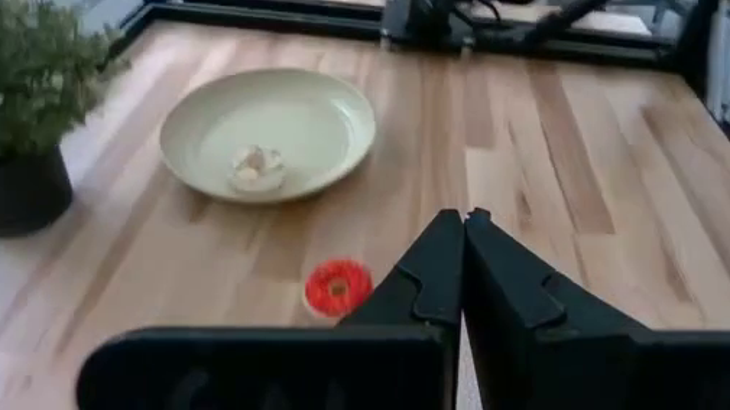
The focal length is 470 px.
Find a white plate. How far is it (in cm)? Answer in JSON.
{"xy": [294, 111], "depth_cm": 52.4}
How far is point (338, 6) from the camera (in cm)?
72.9
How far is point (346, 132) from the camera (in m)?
0.504
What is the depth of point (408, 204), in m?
0.443
